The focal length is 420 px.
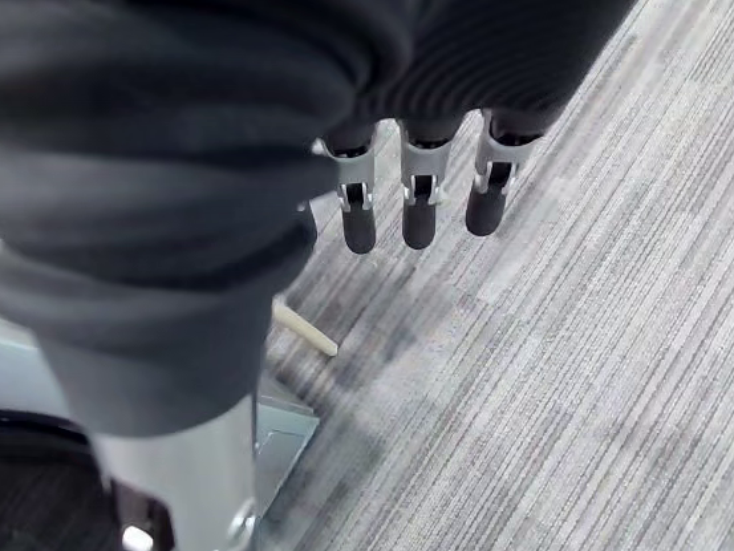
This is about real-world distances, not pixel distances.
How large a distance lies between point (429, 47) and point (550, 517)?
22.47 inches

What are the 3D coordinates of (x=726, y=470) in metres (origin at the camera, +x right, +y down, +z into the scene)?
(0.390, 0.213, 0.459)

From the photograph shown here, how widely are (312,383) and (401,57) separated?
0.642 meters

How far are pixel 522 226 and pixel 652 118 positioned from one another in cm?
25.1

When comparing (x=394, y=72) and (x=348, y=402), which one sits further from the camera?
(x=348, y=402)

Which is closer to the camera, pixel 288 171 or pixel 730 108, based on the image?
pixel 288 171

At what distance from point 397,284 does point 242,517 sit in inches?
24.51

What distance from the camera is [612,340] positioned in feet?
1.829

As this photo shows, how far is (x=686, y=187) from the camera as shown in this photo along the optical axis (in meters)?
0.613

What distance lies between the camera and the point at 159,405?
60mm

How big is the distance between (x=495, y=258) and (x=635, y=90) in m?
0.353

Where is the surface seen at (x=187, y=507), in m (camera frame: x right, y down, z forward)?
(-0.031, 0.041, 0.070)

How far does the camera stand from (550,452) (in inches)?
20.62

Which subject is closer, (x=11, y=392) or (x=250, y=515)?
(x=250, y=515)

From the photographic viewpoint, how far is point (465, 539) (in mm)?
509

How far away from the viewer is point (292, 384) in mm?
678

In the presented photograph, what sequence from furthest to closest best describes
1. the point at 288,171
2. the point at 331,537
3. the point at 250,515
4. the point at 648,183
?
the point at 648,183 > the point at 331,537 > the point at 250,515 > the point at 288,171

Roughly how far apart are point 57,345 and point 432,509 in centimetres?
57.8

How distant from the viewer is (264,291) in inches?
2.49

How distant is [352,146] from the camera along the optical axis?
0.448 feet

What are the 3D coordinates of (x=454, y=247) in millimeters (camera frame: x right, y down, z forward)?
(142, -44, 695)

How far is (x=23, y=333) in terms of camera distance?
0.901 feet

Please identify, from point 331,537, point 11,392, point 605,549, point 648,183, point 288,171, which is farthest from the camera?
point 648,183
